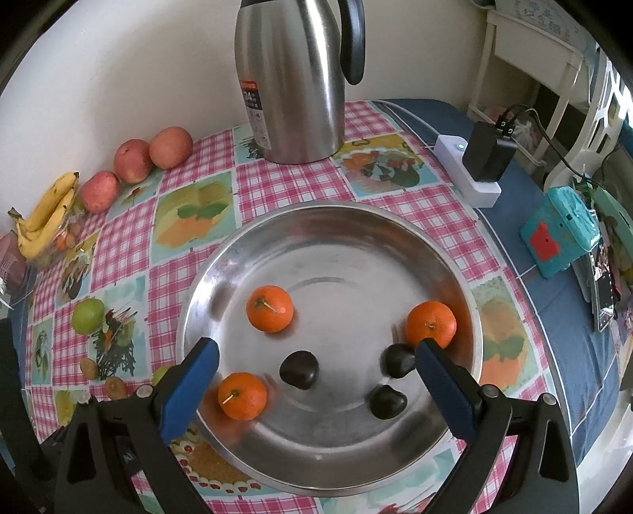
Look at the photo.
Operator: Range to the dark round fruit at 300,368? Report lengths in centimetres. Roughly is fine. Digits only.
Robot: 16
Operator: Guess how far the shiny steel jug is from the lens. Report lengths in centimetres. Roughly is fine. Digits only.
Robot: 18
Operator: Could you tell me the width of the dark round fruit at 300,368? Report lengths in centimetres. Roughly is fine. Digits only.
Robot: 3
